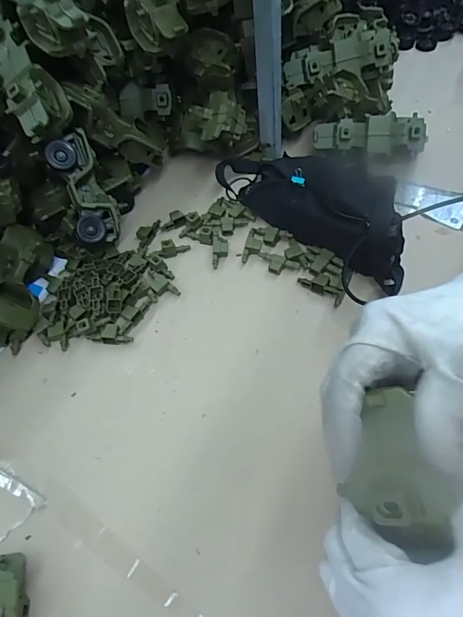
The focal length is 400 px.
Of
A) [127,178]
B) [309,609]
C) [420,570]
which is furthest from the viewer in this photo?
[127,178]

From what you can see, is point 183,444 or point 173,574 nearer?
point 173,574

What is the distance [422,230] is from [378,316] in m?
0.495

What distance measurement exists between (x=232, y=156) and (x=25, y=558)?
2.224ft

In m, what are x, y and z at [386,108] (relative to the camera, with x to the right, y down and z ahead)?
(0.282, -0.365, 0.730)

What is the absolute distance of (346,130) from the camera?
26.76 inches

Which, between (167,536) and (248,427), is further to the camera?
(248,427)

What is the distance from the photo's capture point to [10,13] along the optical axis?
0.564 metres

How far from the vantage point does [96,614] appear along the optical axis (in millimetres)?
413

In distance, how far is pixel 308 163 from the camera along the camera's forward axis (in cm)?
63.1

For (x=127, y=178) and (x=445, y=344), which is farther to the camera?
(x=127, y=178)

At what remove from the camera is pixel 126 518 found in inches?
18.11

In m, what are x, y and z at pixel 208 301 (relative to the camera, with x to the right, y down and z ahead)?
(-0.034, -0.011, 0.591)

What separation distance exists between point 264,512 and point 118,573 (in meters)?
0.169

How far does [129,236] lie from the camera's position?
68.0 cm

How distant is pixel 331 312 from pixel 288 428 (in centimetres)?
17.5

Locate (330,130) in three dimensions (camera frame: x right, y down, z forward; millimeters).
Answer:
(172, -309, 695)

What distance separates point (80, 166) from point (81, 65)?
0.158 meters

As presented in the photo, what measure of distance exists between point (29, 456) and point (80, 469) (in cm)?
7.0

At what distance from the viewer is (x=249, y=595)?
0.417 m

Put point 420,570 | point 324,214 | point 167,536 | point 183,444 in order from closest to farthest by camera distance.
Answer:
point 420,570 → point 167,536 → point 183,444 → point 324,214

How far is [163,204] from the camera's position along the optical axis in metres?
0.716

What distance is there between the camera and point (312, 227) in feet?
1.963
